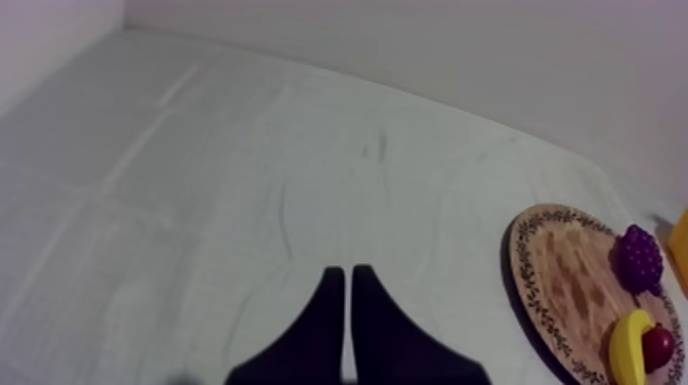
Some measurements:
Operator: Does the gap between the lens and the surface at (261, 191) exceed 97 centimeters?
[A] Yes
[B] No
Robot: B
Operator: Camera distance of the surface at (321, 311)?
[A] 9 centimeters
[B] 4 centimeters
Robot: A
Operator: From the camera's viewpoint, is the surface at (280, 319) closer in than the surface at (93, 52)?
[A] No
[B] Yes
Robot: B
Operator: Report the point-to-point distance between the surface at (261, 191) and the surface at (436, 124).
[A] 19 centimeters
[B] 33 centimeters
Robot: B
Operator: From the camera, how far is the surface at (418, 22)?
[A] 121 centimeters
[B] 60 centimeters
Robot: B
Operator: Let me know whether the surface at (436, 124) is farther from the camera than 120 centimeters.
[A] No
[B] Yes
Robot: A
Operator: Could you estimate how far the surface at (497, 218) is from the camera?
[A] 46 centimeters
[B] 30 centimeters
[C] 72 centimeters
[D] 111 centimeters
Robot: A
